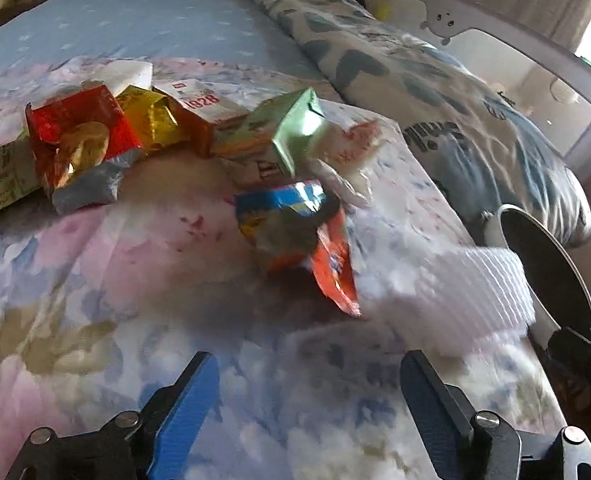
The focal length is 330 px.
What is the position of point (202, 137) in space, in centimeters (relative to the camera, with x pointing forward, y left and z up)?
(23.1, 7.0, 7.8)

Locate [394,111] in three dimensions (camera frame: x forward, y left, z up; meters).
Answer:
(0.521, -0.170, 0.228)

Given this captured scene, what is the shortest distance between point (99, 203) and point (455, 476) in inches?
8.73

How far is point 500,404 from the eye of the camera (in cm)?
16.7

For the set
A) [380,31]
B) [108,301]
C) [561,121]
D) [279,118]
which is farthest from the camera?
[380,31]

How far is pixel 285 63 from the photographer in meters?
0.73

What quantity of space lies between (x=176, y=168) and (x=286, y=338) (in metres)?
0.15

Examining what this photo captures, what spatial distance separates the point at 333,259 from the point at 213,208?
0.299 ft

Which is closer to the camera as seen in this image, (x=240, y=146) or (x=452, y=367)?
(x=452, y=367)

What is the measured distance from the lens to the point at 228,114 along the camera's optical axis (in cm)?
23.9

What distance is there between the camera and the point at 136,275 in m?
0.16

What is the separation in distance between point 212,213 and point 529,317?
8.51 inches

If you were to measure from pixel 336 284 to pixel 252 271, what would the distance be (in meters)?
0.05

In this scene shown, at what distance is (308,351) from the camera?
0.16 meters

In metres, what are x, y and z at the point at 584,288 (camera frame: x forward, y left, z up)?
(0.305, -0.388, -0.053)

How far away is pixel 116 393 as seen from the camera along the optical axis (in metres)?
0.12

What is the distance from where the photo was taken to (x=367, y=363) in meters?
0.16

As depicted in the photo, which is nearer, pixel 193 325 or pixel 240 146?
pixel 193 325

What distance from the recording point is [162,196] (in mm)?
202

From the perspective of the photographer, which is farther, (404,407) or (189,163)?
(189,163)

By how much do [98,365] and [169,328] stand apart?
0.04 metres

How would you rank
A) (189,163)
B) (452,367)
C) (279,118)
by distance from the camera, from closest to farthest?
(452,367)
(279,118)
(189,163)

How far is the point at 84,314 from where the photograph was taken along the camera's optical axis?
0.13 m
